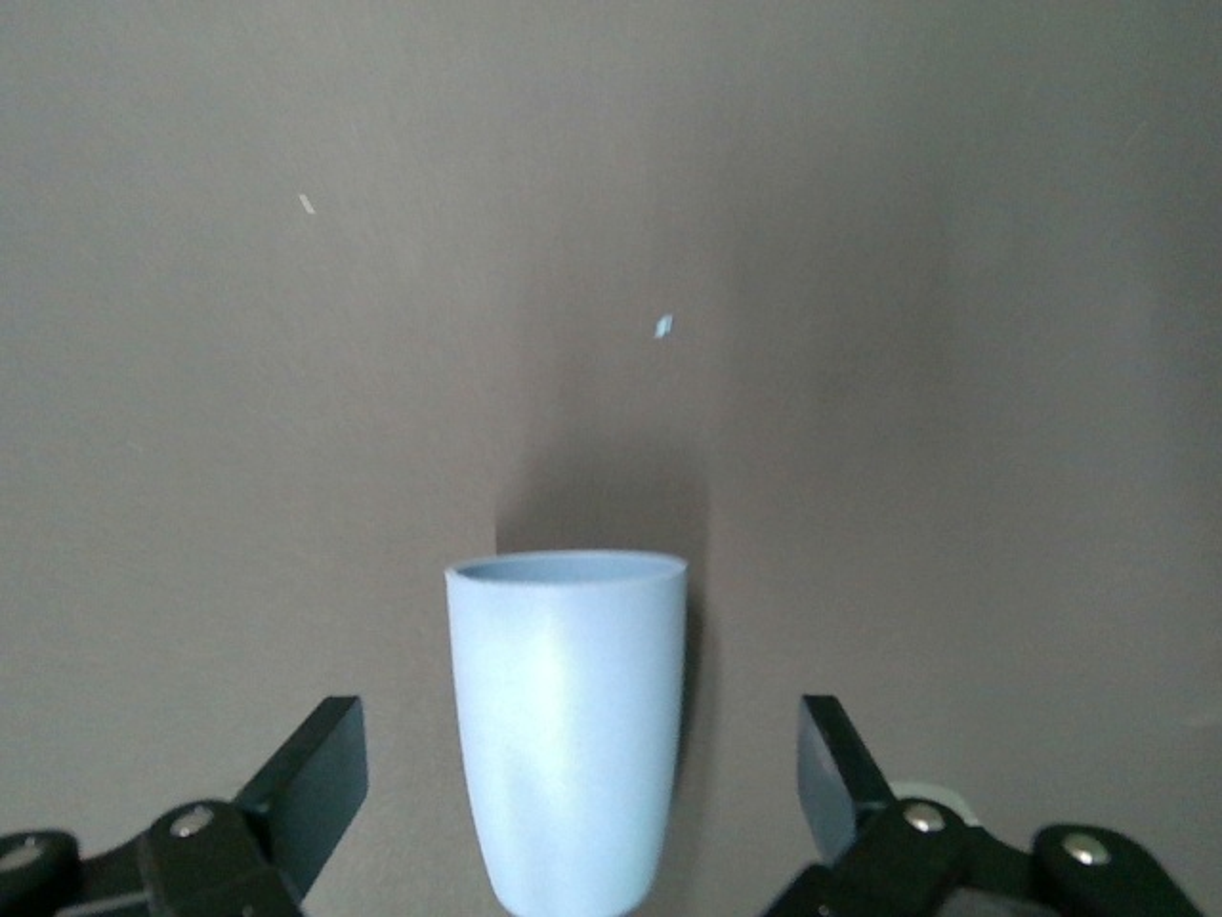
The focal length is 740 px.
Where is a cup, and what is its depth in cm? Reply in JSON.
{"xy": [566, 639], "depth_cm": 21.0}
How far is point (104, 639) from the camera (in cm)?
27.5
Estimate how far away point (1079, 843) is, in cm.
9.6
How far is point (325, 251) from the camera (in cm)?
29.5
